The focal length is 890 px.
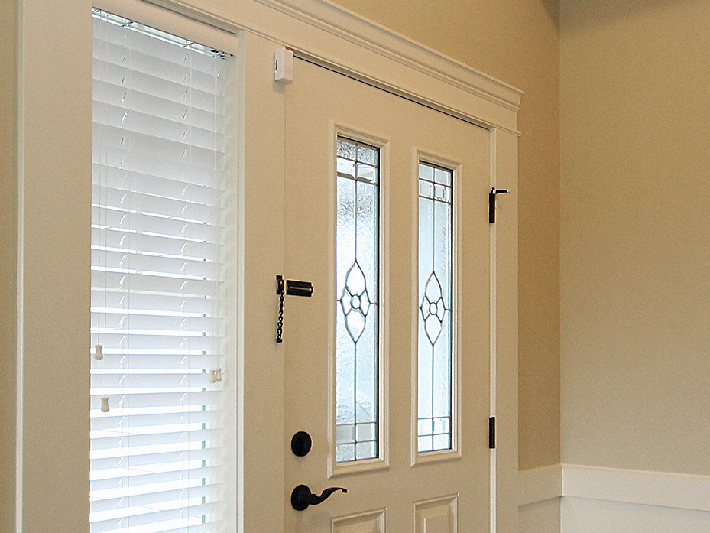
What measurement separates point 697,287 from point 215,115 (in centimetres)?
178

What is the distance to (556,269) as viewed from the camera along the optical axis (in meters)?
3.43

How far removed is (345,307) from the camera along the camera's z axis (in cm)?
257

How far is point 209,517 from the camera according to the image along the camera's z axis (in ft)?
7.18

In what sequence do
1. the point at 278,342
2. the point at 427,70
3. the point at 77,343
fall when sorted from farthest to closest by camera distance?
1. the point at 427,70
2. the point at 278,342
3. the point at 77,343

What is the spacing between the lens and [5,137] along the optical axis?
1.87 m

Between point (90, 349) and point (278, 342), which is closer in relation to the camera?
point (90, 349)

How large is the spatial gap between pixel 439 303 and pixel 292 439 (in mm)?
768

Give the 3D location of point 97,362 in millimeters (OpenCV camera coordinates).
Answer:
(-548, 215, 1985)

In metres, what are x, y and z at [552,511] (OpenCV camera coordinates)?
(0.76, 0.95, 3.30)

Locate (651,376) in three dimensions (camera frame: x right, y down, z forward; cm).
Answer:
(109, 40, 315)

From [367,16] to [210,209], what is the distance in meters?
0.83

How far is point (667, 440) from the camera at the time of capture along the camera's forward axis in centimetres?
309

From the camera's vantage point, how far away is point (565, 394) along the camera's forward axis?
3.39 meters

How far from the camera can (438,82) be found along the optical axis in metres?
2.93

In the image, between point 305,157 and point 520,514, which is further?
point 520,514

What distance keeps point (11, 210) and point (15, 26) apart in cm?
37

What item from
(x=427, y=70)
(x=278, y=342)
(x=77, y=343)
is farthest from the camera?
(x=427, y=70)

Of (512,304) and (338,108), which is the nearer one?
(338,108)

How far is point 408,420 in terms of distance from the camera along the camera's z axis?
2.72 meters

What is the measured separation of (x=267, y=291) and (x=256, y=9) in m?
0.71

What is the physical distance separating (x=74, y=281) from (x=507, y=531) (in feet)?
5.96

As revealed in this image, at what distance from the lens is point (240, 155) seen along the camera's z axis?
2288 mm
